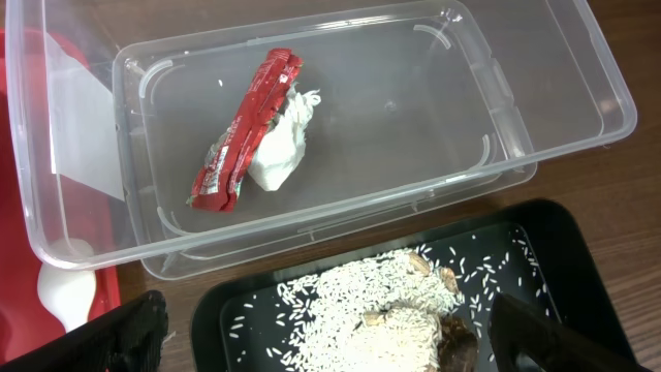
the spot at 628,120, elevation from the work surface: 10 cm
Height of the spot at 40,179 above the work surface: 10 cm
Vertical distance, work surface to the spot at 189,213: 0 cm
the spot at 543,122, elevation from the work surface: 4 cm
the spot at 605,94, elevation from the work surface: 10 cm
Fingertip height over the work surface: 15 cm
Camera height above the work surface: 25 cm
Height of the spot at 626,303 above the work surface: 0 cm
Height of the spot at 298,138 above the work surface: 3 cm
